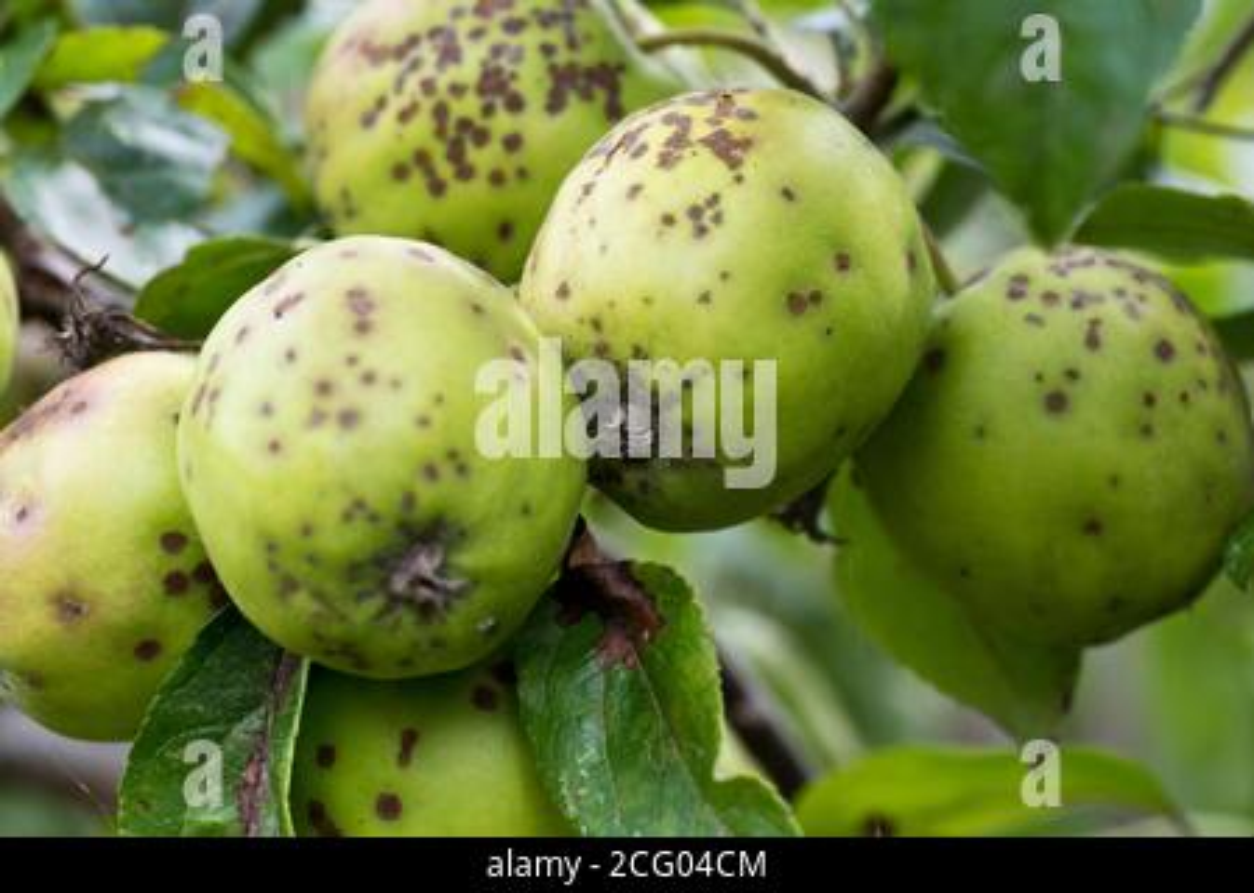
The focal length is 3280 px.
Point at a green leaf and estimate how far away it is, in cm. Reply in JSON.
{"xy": [976, 793], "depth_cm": 60.9}
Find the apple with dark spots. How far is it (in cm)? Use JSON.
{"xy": [738, 286], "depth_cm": 44.4}
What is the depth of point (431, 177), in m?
0.52
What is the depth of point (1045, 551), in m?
0.49
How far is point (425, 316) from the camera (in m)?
0.43
